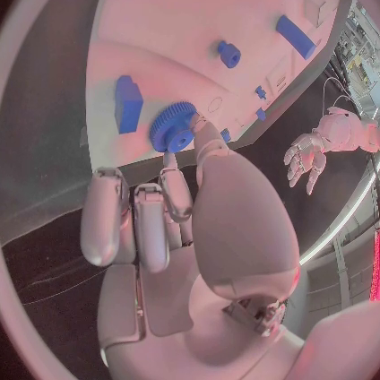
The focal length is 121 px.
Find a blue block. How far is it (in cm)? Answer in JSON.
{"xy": [126, 101], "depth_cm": 5.4}
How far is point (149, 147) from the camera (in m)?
0.143
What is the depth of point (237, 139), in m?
0.390
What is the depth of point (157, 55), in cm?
6.4
